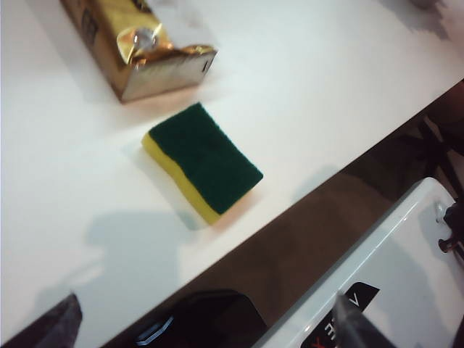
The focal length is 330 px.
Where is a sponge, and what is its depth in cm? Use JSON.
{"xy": [210, 170], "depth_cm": 30.8}
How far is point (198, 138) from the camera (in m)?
0.316
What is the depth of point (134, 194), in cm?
29.4
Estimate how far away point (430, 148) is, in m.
1.766
